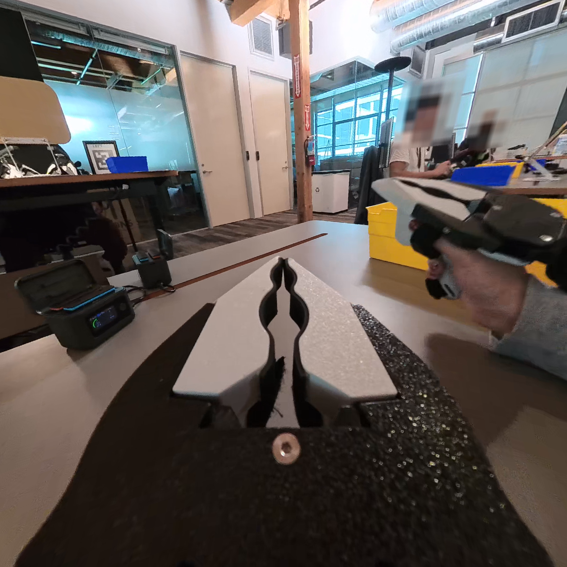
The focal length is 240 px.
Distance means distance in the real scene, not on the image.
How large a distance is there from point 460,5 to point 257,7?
3.025 meters

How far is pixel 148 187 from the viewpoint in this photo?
1465 mm

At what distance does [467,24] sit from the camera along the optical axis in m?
3.729

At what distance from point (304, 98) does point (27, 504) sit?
4097 millimetres

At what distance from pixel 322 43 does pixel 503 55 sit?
3564 millimetres

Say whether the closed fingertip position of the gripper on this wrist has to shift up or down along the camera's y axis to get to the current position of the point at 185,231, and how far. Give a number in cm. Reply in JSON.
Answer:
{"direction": "up", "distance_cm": 85.8}

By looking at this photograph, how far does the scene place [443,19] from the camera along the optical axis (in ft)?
12.226

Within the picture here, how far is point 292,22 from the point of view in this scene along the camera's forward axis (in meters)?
2.965

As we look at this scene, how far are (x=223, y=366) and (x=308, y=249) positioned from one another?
526 mm

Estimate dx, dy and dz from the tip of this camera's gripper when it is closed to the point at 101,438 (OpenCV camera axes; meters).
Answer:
(-0.042, 0.051, -0.098)

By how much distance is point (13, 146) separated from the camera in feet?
4.121

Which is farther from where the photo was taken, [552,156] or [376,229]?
[552,156]

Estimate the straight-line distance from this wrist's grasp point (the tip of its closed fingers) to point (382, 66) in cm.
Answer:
392.7

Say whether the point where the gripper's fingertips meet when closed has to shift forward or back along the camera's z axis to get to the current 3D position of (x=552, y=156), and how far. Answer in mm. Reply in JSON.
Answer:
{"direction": "forward", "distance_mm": 2478}

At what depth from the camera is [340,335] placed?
0.270 feet

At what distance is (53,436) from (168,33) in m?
4.592

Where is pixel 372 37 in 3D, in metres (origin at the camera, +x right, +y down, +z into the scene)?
(1.485, -4.081, 3.953)

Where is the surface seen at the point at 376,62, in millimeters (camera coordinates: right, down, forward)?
(1615, -3850, 4149)

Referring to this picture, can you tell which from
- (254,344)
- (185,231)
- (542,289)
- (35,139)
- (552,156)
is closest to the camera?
(254,344)

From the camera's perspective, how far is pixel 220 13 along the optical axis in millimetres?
3414

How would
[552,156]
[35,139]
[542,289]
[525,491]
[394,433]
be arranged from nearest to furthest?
[394,433] < [525,491] < [542,289] < [35,139] < [552,156]

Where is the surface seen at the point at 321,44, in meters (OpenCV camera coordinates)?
(0.650, -4.127, 4.107)

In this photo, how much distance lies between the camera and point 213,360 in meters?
0.073

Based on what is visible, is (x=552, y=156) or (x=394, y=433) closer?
(x=394, y=433)

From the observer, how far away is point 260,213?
482.7cm

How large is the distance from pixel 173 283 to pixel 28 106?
132.6 cm

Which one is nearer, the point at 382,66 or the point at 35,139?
the point at 35,139
